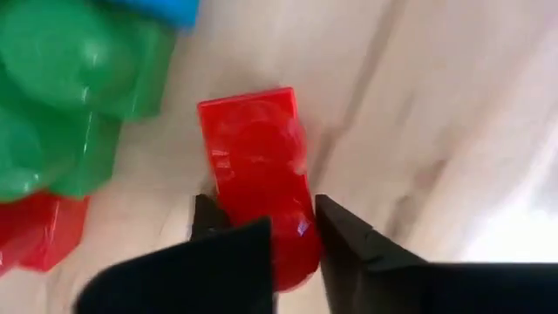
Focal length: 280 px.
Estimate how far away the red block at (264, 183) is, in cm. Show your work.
Real size: about 6.3 cm
Endpoints: (245, 94), (287, 290)
Size in pixels = sqrt((287 - 245)^2 + (290 - 94)^2) = 200 px
Distance = focal length * real size / size in pixels = 280 * 6.3 / 200 = 8.8 cm
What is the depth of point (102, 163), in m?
0.104
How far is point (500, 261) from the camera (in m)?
0.132
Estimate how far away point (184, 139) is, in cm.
11.3
